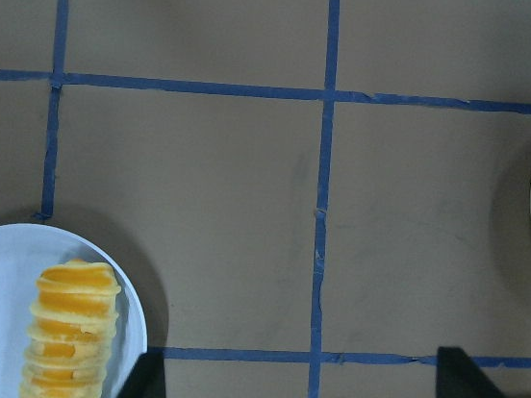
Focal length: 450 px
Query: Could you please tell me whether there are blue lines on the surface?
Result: Yes, there are.
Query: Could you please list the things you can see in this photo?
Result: Plate, ridged yellow-and-white item, blue tape lines, table surface, dark gripper tips
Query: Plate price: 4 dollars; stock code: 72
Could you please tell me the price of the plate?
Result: The plate's price is 4 dollars.
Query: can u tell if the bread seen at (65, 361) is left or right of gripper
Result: left
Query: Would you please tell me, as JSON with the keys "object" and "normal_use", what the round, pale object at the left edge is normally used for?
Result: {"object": "plate", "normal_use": "holding or serving food"}
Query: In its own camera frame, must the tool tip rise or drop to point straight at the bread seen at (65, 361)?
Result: down
